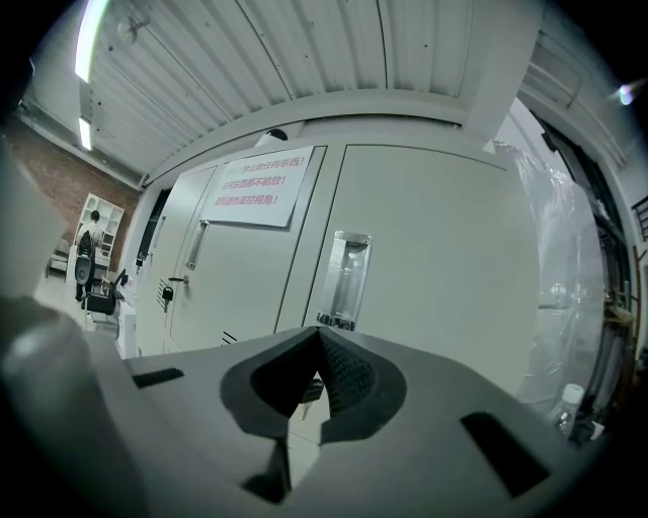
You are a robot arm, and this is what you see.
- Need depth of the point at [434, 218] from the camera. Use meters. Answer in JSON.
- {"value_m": 0.147}
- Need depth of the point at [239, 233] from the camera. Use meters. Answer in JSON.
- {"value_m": 0.222}
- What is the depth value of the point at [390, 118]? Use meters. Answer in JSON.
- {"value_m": 0.767}
